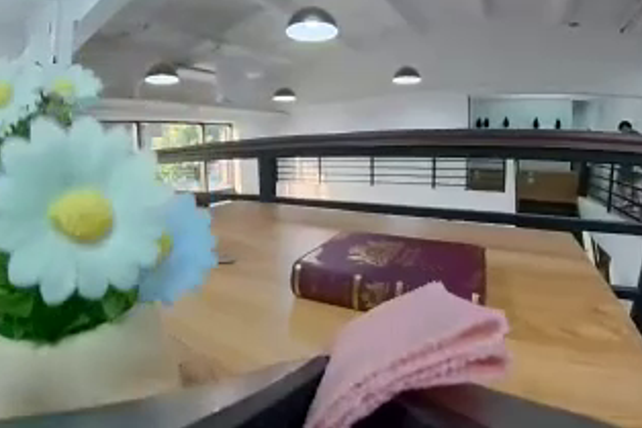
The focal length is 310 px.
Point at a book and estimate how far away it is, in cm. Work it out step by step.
Position in the image: (387, 269)
Edges: (291, 271), (487, 271)
Size in the image = 487 - 291 = 196 px
Physical size ~ 22.8 cm
Depth = focal length * physical size / size in the image = 310 * 22.8 / 196 = 36.1 cm
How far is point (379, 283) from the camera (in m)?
0.32
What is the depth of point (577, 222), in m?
0.68
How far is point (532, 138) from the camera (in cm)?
68.8
